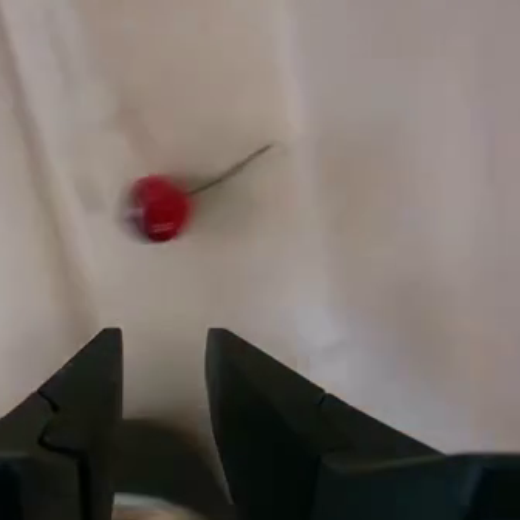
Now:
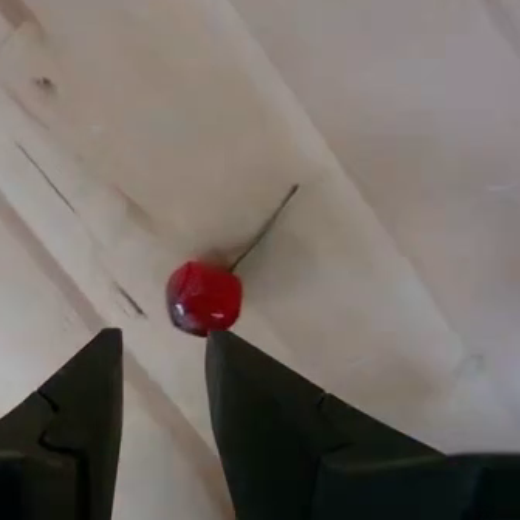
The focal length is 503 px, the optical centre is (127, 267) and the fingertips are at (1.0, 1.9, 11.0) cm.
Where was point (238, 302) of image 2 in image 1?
[183, 218]
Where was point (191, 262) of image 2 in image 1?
[155, 175]
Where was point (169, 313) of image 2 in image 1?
[125, 209]
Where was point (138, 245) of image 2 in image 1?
[117, 143]
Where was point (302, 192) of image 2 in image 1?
[272, 153]
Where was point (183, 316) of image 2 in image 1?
[135, 218]
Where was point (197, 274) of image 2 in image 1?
[158, 189]
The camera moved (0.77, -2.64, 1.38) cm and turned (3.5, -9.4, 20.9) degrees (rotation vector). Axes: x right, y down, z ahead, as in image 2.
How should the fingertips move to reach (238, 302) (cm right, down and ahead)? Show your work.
In image 1: (183, 218)
Lens distortion: small
Corrected for the turn = (183, 218) rotated by (-3.5, 9.4, -20.9) degrees = (250, 215)
Parallax in y = 215 - 302 = -87 px
Pixels from centre = 215 - 267 = -52 px
Depth = (focal length × move down - pixels from centre × move ahead) / parallax = (503 × (-2.64) - (-52) × 1.38) / (-87) = (-1327.92 - (-71.76)) / (-87) = -1256.16 / (-87) = 14.4 cm
Right of the camera = (x - centre x) × depth / focal length = (238 - 127) × 14.4 / 503 = 3.2 cm
Down from the camera = (y - centre y) × depth / focal length = (302 - 267) × 14.4 / 503 = 1.0 cm
Offset = (right, down, depth) - fingertips = (3.2, 1.0, 14.4) - (1.0, 1.9, 11.0) = (2.2, -0.9, 3.4) cm
Between the fingers? no
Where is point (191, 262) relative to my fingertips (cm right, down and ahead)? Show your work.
In image 1: (155, 175)
Lens distortion: small
Corrected for the turn = (155, 175) rotated by (-3.5, 9.4, -20.9) degrees = (207, 186)
Parallax in y = 186 - 262 = -76 px
Pixels from centre = 186 - 267 = -81 px
Depth = (focal length × move down - pixels from centre × move ahead) / parallax = (503 × (-2.64) - (-81) × 1.38) / (-76) = (-1327.92 - (-111.78)) / (-76) = -1216.14 / (-76) = 16.0 cm
Right of the camera = (x - centre x) × depth / focal length = (191 - 127) × 16.0 / 503 = 2.0 cm
Down from the camera = (y - centre y) × depth / focal length = (262 - 267) × 16.0 / 503 = -0.2 cm
Offset = (right, down, depth) - fingertips = (2.0, -0.2, 16.0) - (1.0, 1.9, 11.0) = (1.0, -2.1, 5.0) cm
Between the fingers? no
